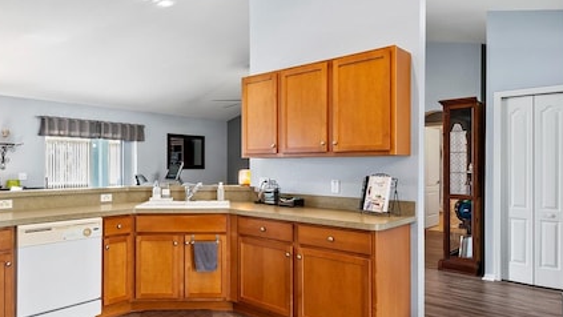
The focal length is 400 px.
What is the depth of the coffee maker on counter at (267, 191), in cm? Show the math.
Opposite edges: (268, 178), (268, 204)
Physical size ≈ 24.8 cm
Apparent size = 204 - 178 = 26 px
Distance = focal length · physical size / apparent size = 400 · 24.8 / 26 = 381.5 cm
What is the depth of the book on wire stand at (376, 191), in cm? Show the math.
Opposite edges: (382, 173), (375, 213)
Physical size ≈ 30.7 cm
Apparent size = √((382 - 375)² + (213 - 173)²) = 41 px
Distance = focal length · physical size / apparent size = 400 · 30.7 / 41 = 299.5 cm
